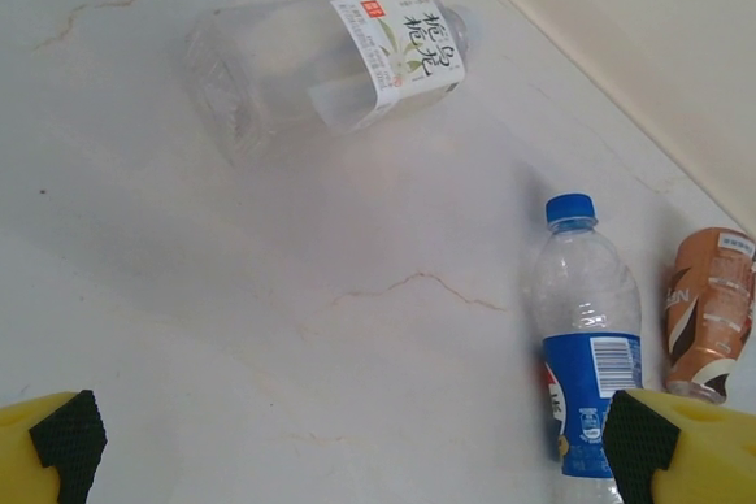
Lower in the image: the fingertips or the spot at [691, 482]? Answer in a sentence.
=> In the image, the spot at [691, 482] appears lower than the fingertips.
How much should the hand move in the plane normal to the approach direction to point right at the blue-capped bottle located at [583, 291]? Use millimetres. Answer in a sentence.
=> To line the gripper up with the blue-capped bottle located at [583, 291] in its own frame, it should move 142 mm right and 94 mm down.
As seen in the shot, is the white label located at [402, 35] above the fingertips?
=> Yes.
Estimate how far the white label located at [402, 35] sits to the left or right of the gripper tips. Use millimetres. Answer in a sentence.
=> The sideways correction needed to align the end effector with the white label located at [402, 35] is 30 mm right.
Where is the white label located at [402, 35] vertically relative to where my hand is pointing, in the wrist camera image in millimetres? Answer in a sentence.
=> For the arm to point straight at the white label located at [402, 35], its up/down shift in the gripper's own frame is 46 mm up.
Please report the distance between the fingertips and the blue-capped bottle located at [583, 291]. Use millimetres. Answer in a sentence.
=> From the end effector fingertips to the blue-capped bottle it is 253 mm.
